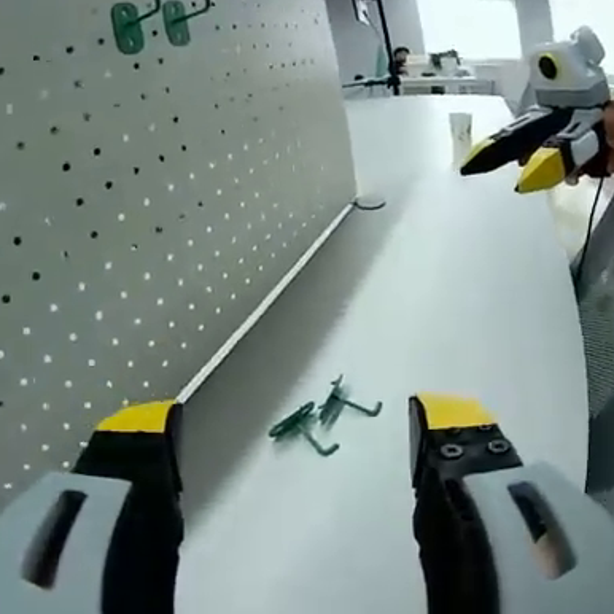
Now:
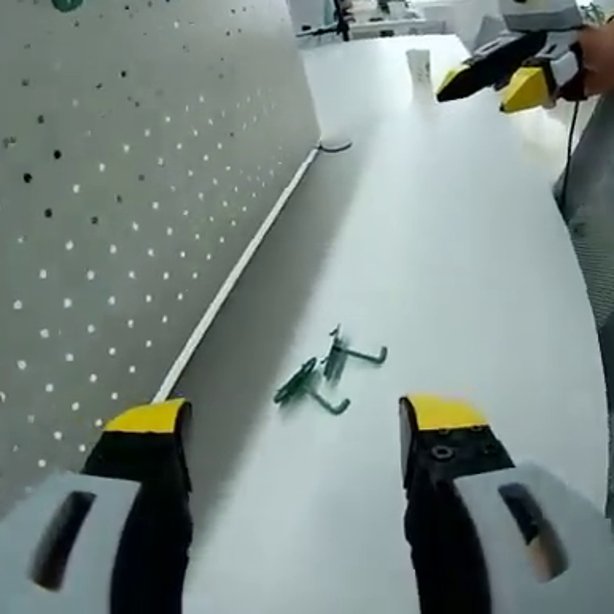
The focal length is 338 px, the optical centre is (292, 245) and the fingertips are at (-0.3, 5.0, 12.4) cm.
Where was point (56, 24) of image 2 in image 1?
[118, 65]
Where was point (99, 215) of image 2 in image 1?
[139, 243]
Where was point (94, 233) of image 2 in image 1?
[133, 257]
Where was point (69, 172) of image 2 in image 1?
[116, 202]
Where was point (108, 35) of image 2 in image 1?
[165, 80]
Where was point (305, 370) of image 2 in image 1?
[302, 412]
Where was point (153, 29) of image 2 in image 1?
[207, 77]
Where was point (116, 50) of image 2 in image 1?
[171, 94]
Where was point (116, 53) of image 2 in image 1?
[171, 97]
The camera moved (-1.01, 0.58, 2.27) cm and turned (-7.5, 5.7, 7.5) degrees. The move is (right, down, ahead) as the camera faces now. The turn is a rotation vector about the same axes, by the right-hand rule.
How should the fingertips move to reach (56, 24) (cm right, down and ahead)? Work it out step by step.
Same point in image 1: (118, 65)
Lens distortion: too large to triangulate
Depth ≈ 13.9 cm
Right of the camera ≈ -15.1 cm
Down from the camera ≈ -14.1 cm
Offset = (right, down, depth) - fingertips = (-15.1, -14.1, 13.9) - (-0.3, 5.0, 12.4) = (-14.8, -19.1, 1.5) cm
Between the fingers? no
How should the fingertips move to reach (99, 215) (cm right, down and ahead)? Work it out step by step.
Same point in image 1: (139, 243)
Lens distortion: too large to triangulate
Depth ≈ 19.9 cm
Right of the camera ≈ -13.0 cm
Down from the camera ≈ -2.0 cm
Offset = (right, down, depth) - fingertips = (-13.0, -2.0, 19.9) - (-0.3, 5.0, 12.4) = (-12.7, -7.0, 7.5) cm
Between the fingers? no
